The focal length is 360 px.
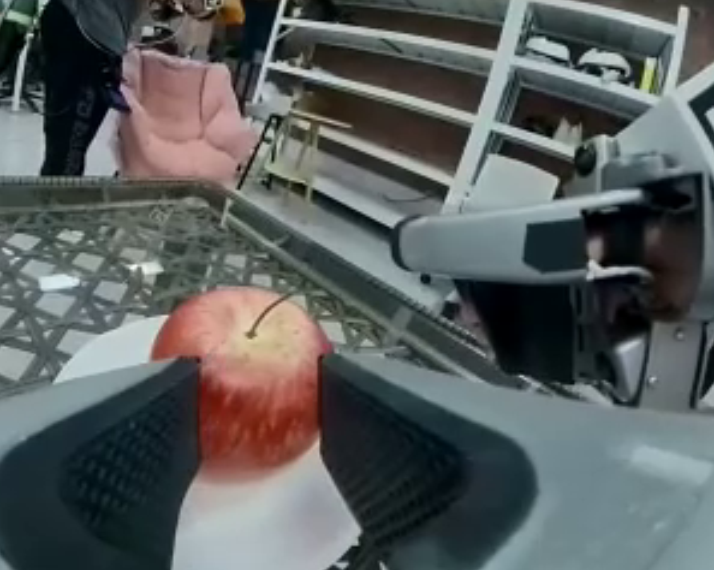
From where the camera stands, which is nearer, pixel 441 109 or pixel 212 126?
pixel 212 126

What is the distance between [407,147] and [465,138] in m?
0.50

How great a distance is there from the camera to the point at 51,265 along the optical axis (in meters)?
0.22

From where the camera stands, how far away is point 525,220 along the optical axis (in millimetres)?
146

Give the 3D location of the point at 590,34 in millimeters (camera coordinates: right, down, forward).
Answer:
(1722, -1560, 2024)

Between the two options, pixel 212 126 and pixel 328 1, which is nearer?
pixel 212 126

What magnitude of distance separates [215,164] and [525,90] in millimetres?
2417

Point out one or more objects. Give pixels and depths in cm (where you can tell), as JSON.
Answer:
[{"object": "pink armchair", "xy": [181, 116], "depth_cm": 156.2}, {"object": "apple", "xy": [246, 371]}, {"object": "plate", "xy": [260, 535]}]

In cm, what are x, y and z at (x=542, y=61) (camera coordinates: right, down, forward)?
(124.3, -130.4, 197.8)

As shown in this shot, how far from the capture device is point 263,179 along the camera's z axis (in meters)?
2.93

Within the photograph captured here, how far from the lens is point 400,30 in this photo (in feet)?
9.20

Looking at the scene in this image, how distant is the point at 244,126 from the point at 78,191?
53.36 inches

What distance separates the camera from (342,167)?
3.41m

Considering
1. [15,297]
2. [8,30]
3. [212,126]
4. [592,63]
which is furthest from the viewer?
[592,63]

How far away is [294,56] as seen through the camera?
3145 millimetres

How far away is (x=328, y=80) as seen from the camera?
2.67 metres

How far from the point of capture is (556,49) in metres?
1.92

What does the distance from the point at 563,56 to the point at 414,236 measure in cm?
258.6
